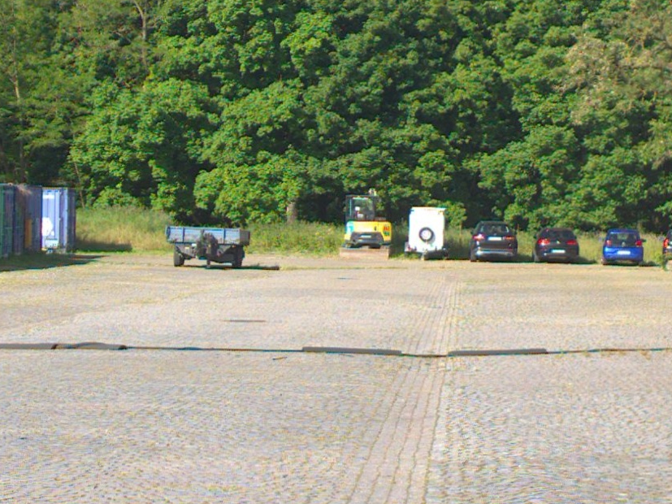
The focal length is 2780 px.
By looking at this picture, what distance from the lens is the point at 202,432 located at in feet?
64.6

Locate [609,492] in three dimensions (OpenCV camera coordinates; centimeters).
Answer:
(158, 137, 1606)

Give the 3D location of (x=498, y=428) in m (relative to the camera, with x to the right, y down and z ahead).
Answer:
(1.23, 1.34, 21.24)

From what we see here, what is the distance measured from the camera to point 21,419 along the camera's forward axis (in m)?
20.3

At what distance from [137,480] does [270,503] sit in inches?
47.2

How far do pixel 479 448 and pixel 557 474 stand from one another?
82.6 inches

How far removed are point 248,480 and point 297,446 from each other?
9.06 feet

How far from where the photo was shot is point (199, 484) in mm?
15772

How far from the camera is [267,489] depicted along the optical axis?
15611 mm

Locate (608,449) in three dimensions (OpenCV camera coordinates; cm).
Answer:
(187, 135, 1921)

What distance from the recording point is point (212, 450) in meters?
18.3

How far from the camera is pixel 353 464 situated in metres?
17.8

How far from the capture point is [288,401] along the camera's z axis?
24182 millimetres

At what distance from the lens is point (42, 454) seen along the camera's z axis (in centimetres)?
1726

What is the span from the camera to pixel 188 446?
60.5 ft
